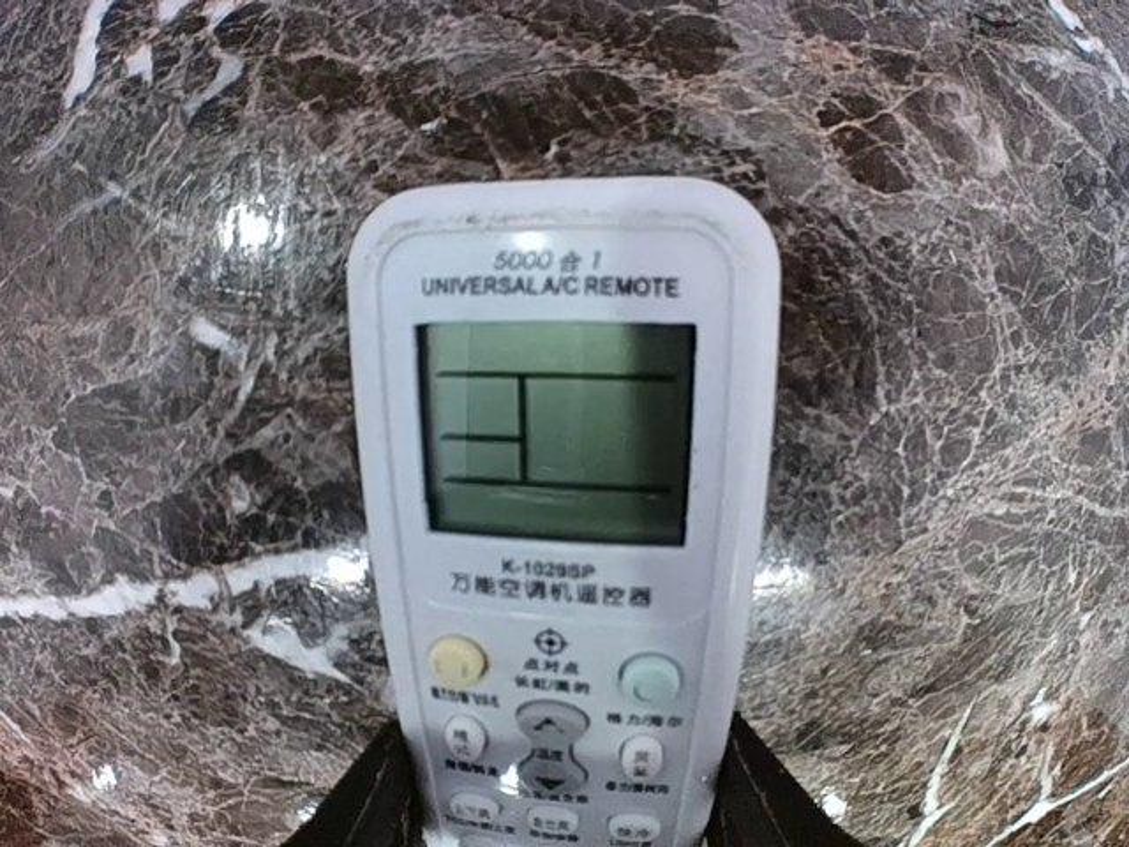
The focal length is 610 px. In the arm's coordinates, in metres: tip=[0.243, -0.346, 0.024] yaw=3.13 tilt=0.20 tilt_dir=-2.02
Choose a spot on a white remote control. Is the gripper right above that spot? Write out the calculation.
White remote control: at (567, 336)
Going straight down, the gripper lands at: (564, 746)
Gap right in the image ≈ 0.000 m
Gap up in the image ≈ 0.068 m
Image right, in the arm's axes = (cos(yaw), sin(yaw)) = (cos(3.13), sin(3.13)) = (-1.000, 0.012)
Image up, in the arm's axes = (-sin(yaw), cos(yaw)) = (-0.012, -1.000)
Move = gap right * image right + gap up * image up = 0.000 * (-1.000, 0.012) + 0.068 * (-0.012, -1.000) = (-0.001, -0.068) m
Target = tip + move = (0.243, -0.346) + (-0.001, -0.068) = (0.242, -0.414) m
Length of the move = sqrt((-0.001)^2 + (-0.068)^2) = 0.068 m
Lined up (within 0.02 m)? 0.068 >= 0.02, so no
